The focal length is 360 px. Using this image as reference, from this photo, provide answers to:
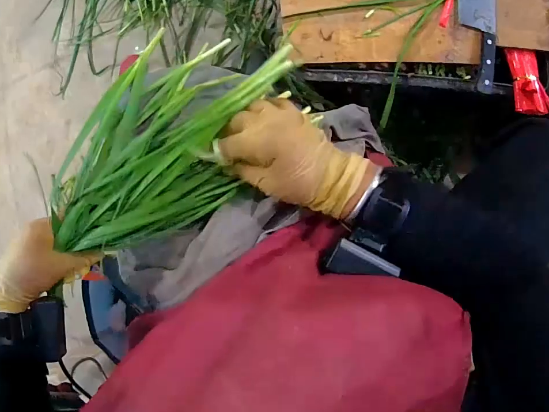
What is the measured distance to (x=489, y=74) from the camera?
438 mm

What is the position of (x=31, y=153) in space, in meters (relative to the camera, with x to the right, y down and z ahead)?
(-0.772, -0.152, 0.933)

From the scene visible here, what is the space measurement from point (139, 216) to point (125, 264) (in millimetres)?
156

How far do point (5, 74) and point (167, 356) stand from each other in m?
1.155

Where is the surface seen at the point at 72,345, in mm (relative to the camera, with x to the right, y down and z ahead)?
(-731, 566, 1122)

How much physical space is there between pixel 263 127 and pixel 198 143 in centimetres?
6.4

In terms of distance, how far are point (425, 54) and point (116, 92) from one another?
444 mm

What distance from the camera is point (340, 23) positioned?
48.1 cm

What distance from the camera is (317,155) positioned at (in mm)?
308

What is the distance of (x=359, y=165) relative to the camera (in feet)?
1.013

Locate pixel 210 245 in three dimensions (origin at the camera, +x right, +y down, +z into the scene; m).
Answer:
(-0.062, 0.040, 0.346)

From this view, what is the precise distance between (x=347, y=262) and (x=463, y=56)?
38.9cm

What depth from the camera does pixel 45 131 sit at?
2.976ft

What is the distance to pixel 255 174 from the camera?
1.054 feet

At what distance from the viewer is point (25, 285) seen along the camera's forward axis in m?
0.277

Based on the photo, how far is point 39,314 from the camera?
0.940ft

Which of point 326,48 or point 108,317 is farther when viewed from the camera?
point 108,317

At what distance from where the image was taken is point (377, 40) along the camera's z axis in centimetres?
48.4

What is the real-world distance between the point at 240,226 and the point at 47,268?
200 millimetres
